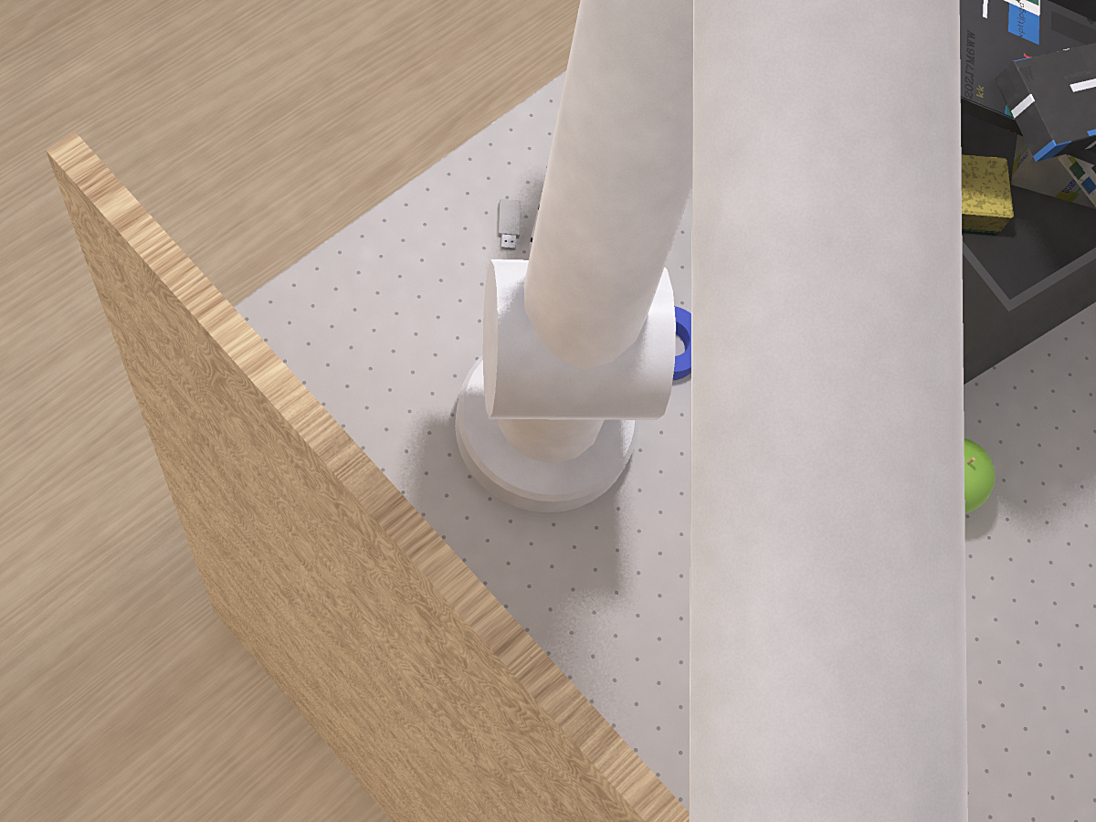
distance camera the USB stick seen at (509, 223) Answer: About 1.181 m.
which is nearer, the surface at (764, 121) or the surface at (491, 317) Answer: The surface at (764, 121) is nearer.
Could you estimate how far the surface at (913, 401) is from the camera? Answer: I'd estimate 0.403 m.
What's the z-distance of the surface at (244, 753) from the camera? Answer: The depth is 1.754 m.
